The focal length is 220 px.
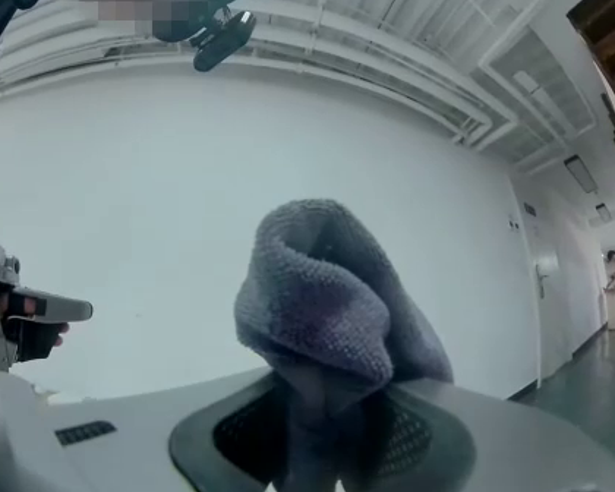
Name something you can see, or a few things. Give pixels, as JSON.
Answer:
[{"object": "cloth", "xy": [324, 299]}]

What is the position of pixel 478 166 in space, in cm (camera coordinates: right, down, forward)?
(152.0, -74.5, 161.4)

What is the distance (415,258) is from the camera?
44.64 inches

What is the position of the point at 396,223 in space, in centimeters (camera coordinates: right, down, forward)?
(49.1, -13.0, 117.0)

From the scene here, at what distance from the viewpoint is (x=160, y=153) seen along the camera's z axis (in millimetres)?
973

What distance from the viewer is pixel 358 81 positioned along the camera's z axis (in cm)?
122.6

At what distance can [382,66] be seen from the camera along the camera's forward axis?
112.3 cm

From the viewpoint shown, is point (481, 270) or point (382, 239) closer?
point (382, 239)

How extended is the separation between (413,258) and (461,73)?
128.9 centimetres

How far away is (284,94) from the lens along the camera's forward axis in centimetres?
127.8

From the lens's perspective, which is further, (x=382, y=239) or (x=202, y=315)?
(x=382, y=239)

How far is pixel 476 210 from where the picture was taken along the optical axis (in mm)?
1417

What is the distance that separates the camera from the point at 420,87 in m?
1.212

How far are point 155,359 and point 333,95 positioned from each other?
1.789 metres

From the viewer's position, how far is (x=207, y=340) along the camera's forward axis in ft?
2.585

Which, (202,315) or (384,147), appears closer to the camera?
(202,315)

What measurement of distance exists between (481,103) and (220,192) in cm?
193.8

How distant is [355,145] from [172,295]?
1246 millimetres
